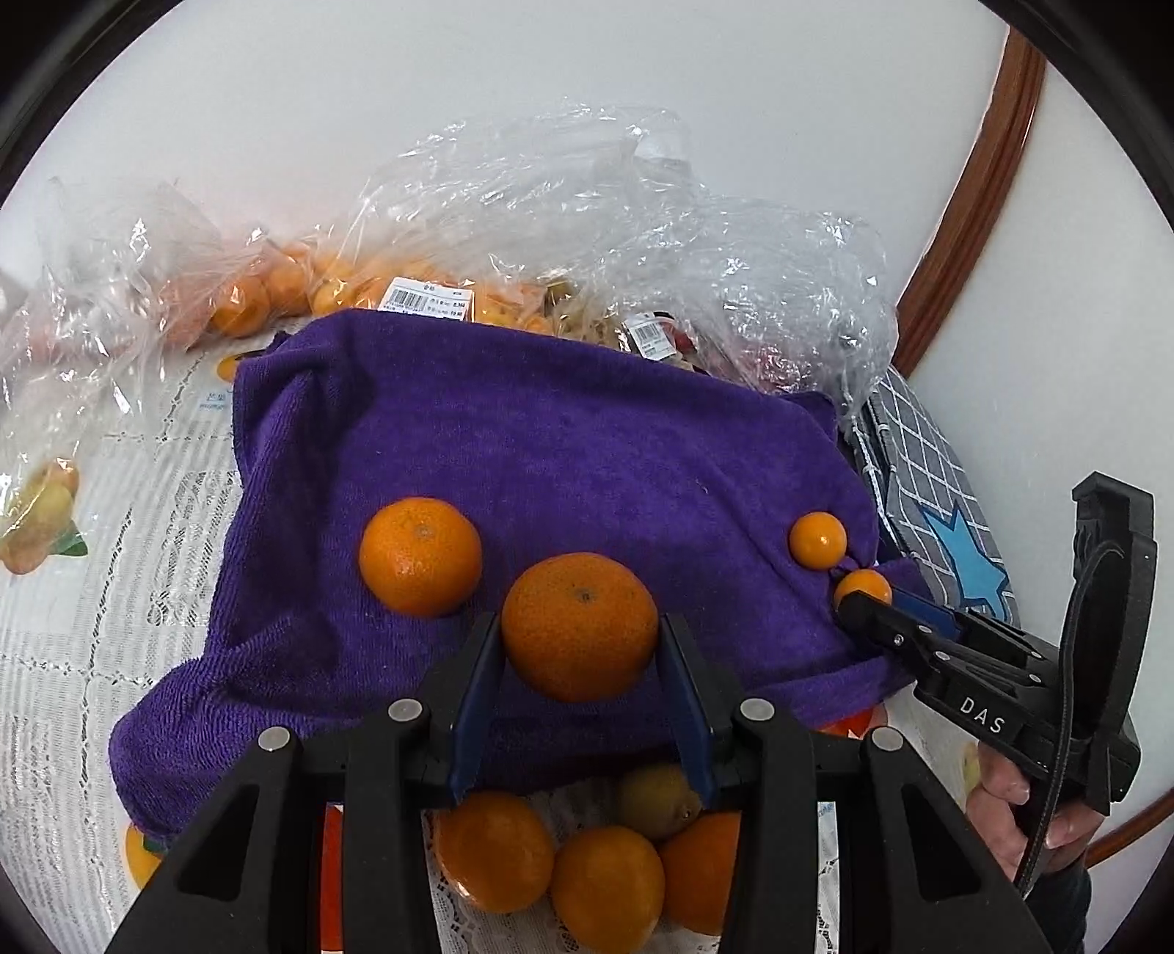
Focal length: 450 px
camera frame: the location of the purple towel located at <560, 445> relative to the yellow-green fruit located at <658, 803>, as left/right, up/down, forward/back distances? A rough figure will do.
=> left: 3 centimeters / up: 12 centimeters / forward: 12 centimeters
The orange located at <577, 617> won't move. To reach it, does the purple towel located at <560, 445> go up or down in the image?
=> down
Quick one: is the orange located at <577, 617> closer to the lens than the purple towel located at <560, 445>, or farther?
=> closer
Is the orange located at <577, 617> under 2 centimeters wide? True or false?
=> false
